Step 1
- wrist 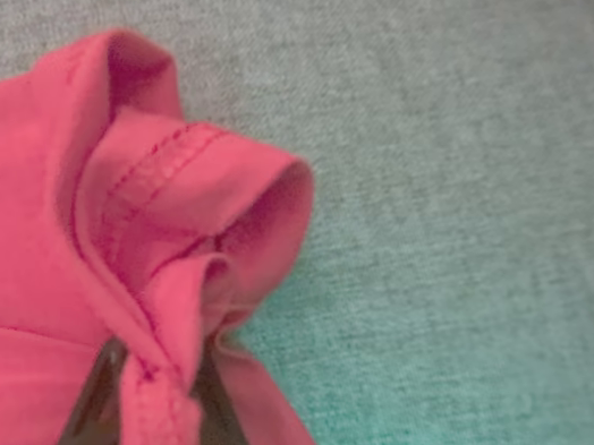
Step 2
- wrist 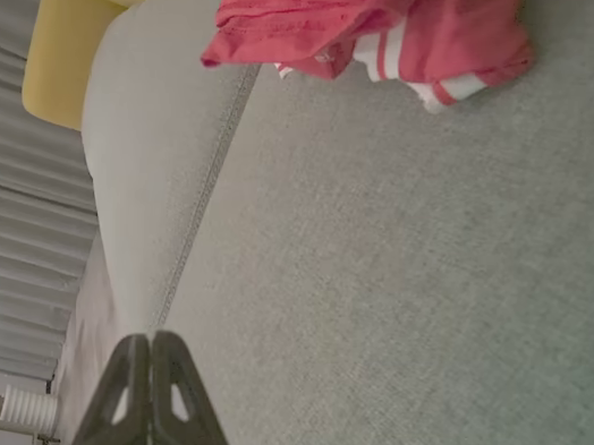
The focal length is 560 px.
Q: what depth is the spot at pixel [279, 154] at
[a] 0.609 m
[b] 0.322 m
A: b
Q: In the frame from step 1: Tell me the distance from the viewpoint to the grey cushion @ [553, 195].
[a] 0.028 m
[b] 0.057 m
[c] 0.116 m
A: c
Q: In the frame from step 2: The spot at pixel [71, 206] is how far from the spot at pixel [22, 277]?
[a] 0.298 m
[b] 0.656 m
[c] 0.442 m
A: b
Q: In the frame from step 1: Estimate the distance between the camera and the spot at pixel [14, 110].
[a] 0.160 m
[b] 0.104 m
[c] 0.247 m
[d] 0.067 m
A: b
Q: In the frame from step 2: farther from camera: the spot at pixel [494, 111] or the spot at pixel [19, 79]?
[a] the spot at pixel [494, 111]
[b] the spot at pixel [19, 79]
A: b
